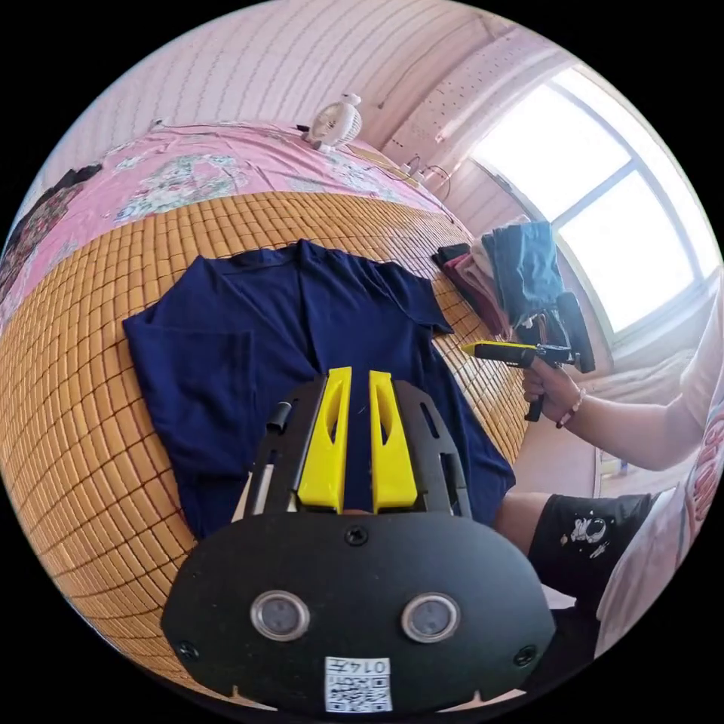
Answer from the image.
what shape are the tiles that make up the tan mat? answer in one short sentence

they're small rectangles.

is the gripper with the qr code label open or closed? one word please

open

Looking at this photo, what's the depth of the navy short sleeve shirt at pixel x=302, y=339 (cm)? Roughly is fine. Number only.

26

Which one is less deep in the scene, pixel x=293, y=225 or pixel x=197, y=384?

pixel x=197, y=384

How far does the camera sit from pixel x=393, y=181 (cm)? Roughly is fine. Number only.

70

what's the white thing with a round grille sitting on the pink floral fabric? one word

fan

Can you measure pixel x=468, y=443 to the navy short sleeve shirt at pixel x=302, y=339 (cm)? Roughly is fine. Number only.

30

